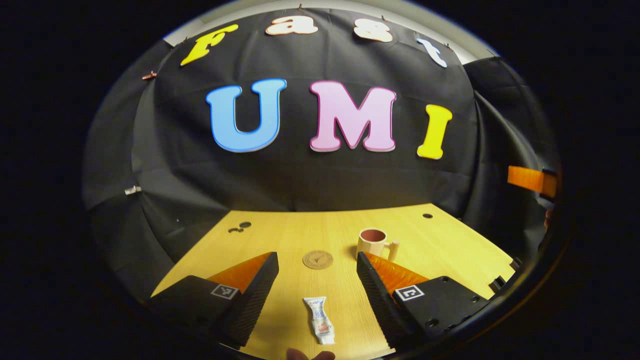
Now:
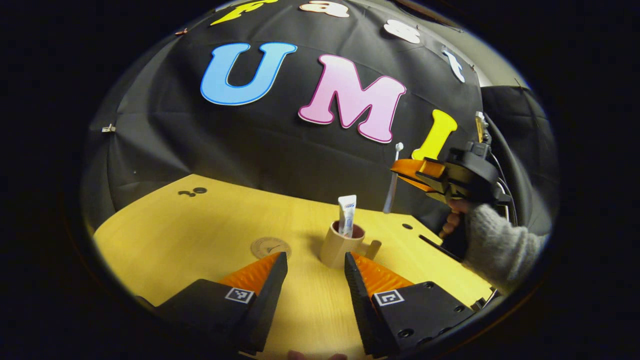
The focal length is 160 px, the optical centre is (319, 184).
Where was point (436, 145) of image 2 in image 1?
[437, 138]
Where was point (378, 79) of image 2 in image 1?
[368, 93]
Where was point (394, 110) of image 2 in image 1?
[391, 118]
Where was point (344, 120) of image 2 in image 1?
[350, 141]
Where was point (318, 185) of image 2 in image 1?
[343, 198]
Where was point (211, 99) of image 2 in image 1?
[230, 148]
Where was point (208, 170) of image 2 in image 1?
[244, 205]
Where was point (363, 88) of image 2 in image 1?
[357, 106]
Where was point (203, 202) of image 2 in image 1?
[252, 235]
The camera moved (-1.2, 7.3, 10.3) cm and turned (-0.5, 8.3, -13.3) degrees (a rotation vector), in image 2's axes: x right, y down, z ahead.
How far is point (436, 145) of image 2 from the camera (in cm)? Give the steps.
Match in image 1: (437, 138)
Lens distortion: too large to triangulate
Depth ~ 56.6 cm
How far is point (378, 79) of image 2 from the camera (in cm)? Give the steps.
Match in image 1: (368, 93)
Lens distortion: too large to triangulate
Depth ~ 45.2 cm
